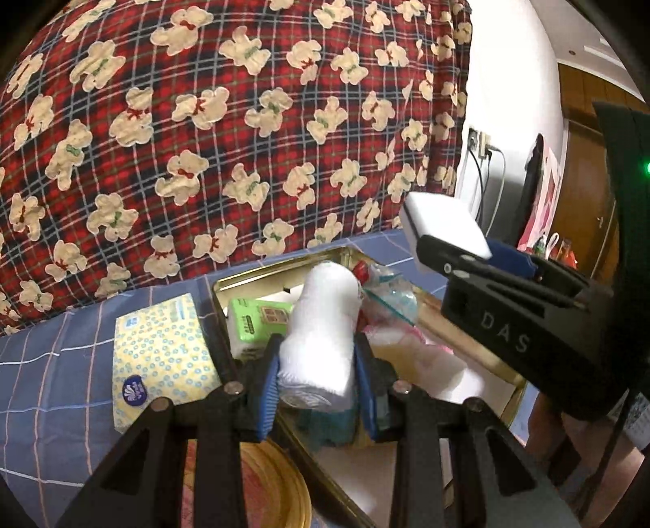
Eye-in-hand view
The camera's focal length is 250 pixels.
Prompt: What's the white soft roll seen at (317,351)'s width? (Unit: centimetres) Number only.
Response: 3.0

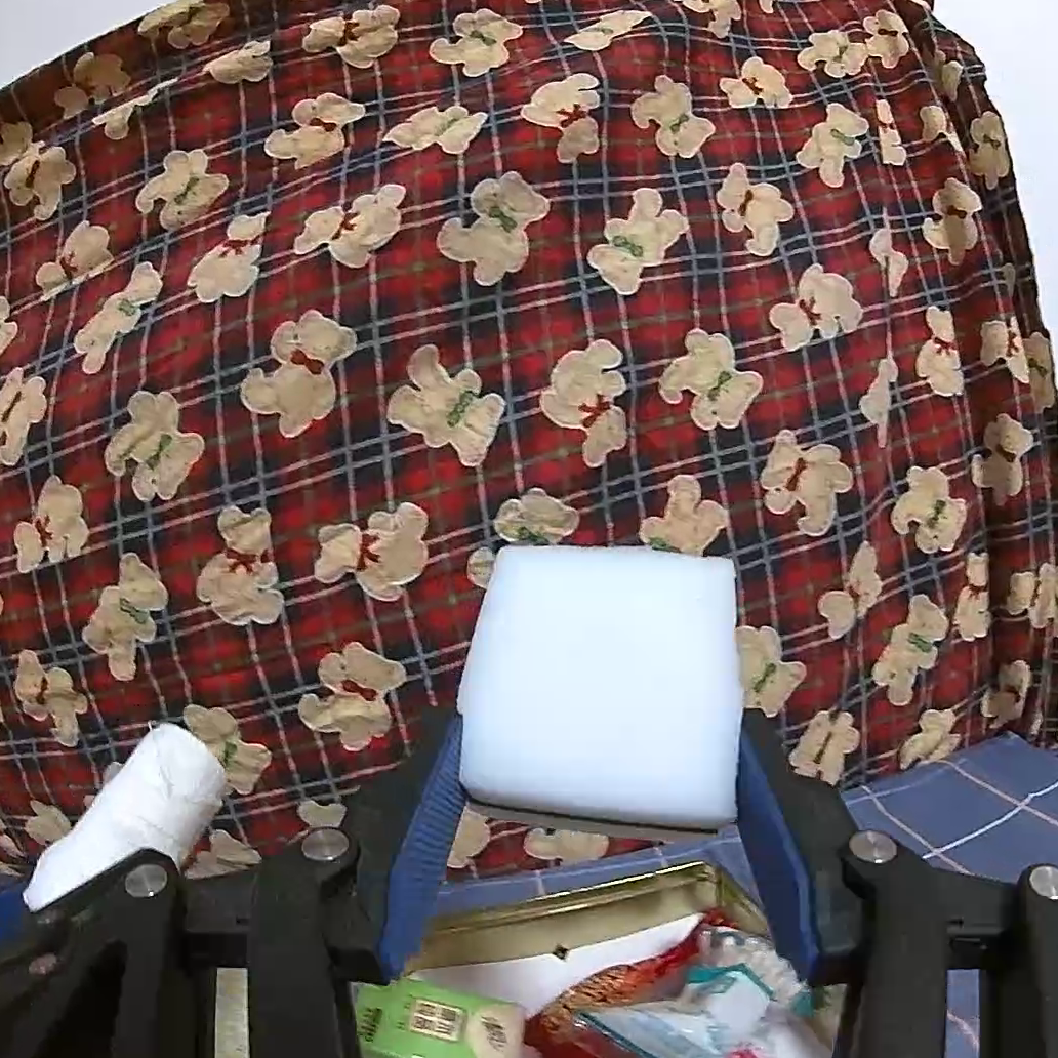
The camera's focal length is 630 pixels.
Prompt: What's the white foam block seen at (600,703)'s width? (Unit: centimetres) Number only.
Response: 5.4

